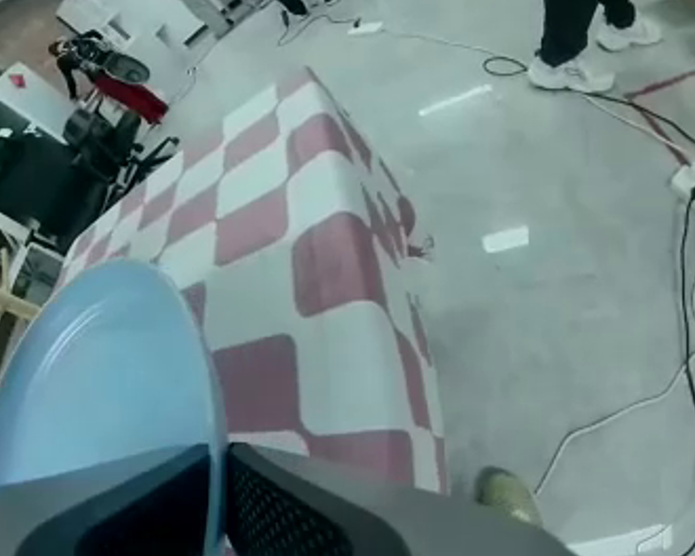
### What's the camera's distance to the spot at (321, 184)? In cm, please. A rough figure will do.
Roughly 26 cm from the viewpoint.

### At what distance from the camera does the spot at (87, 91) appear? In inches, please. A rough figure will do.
106 in from the camera.

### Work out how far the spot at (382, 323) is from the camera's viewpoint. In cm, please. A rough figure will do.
The depth is 20 cm.

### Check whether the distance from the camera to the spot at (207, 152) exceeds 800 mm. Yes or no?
no

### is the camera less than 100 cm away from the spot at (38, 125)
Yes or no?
no

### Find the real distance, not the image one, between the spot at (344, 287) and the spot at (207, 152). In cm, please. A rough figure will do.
About 32 cm apart.

